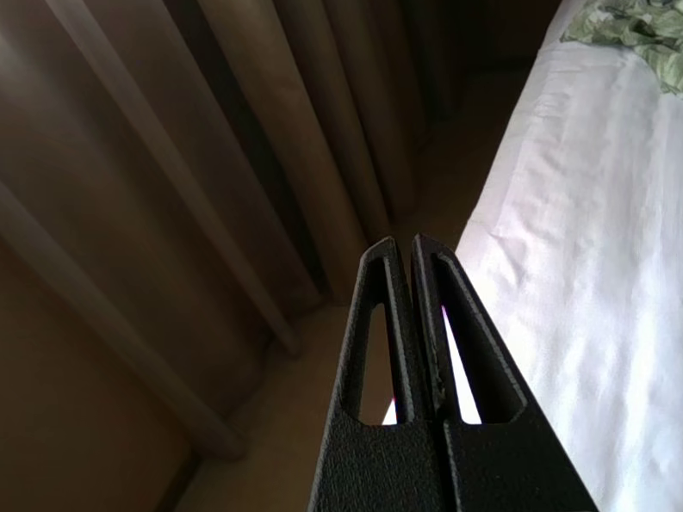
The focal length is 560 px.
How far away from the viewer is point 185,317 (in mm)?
1116

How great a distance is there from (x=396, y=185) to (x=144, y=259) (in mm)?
783

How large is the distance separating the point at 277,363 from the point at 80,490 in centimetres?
52.6

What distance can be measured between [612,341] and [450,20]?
1.519 metres

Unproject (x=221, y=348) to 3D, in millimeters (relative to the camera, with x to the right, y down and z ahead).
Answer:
(-263, 204, 1218)

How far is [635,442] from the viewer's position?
0.493 m

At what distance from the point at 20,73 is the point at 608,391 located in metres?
0.828

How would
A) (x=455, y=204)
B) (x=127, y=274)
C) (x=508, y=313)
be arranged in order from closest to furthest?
(x=508, y=313)
(x=127, y=274)
(x=455, y=204)

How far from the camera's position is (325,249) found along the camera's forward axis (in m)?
1.342

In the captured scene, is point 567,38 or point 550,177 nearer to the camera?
point 550,177

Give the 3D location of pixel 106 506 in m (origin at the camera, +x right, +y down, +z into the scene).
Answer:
(-0.440, 0.468, 1.025)

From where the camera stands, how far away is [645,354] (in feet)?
1.803

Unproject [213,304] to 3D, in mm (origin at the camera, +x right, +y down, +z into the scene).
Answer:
(-269, 101, 1167)

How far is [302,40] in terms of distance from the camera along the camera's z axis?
1.146 m

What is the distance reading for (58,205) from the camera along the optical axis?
859 mm

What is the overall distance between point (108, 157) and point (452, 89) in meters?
1.315

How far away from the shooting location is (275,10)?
997 millimetres

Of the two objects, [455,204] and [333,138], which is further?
[455,204]

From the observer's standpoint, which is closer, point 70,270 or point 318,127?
point 70,270

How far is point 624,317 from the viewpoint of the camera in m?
0.586

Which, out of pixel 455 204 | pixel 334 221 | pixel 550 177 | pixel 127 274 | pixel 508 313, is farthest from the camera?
pixel 455 204

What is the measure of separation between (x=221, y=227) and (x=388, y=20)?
81.1 centimetres

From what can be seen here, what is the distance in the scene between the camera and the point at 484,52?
202.7 centimetres
